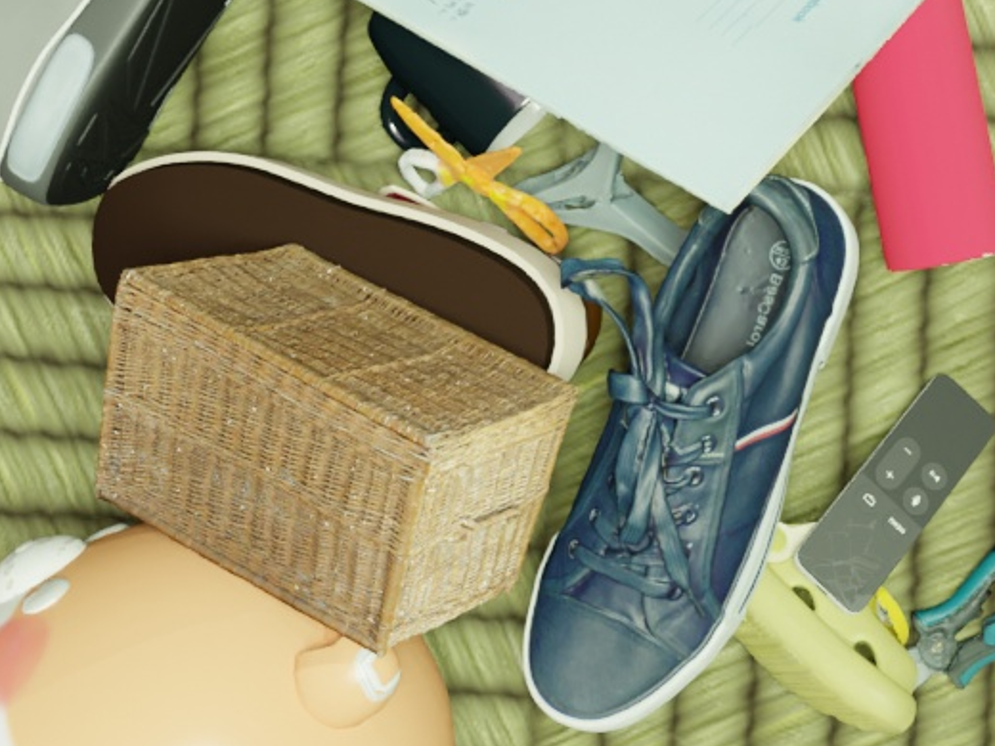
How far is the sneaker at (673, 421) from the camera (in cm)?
84.3
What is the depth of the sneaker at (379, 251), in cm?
94.2
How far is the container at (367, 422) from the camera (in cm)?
81.0
